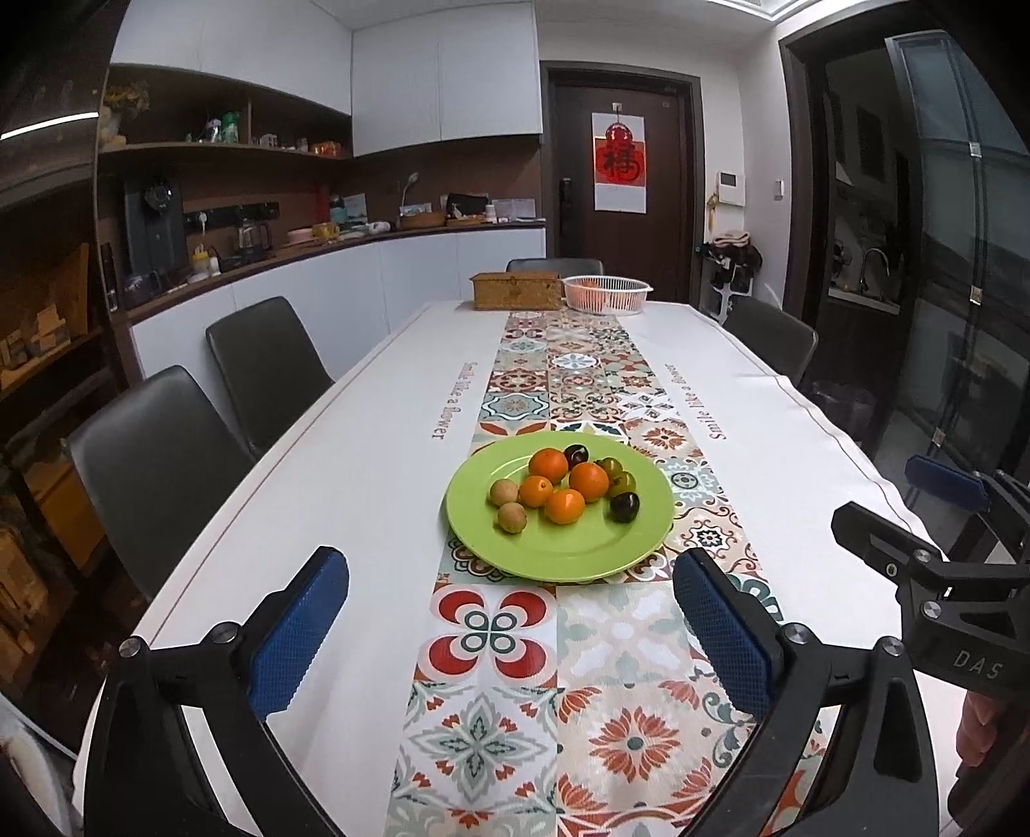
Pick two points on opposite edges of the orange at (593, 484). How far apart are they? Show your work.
True size ≈ 4.0 cm
Opposite edges: (574, 467), (604, 494)
Apparent size = sqrt((604 - 574)^2 + (494 - 467)^2) = 40 px
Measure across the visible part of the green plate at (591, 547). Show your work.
True size ≈ 21.8 cm
Opposite edges: (445, 507), (673, 507)
Apparent size = 673 - 445 = 228 px
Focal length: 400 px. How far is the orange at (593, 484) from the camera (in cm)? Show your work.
Depth = focal length * true size / apparent size = 400 * 4.0 / 40 = 40.0 cm
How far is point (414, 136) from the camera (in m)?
1.581
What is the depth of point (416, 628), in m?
0.276
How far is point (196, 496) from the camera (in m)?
0.628
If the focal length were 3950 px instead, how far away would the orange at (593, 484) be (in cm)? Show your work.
Depth = focal length * true size / apparent size = 3950 * 4.0 / 40 = 395.0 cm
